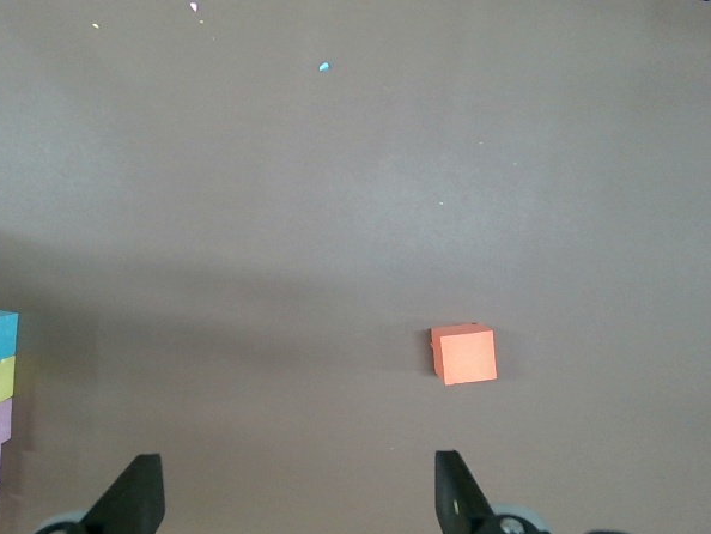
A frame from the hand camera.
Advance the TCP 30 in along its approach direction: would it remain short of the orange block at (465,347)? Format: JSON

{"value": false}

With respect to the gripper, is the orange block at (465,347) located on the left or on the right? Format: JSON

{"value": "right"}

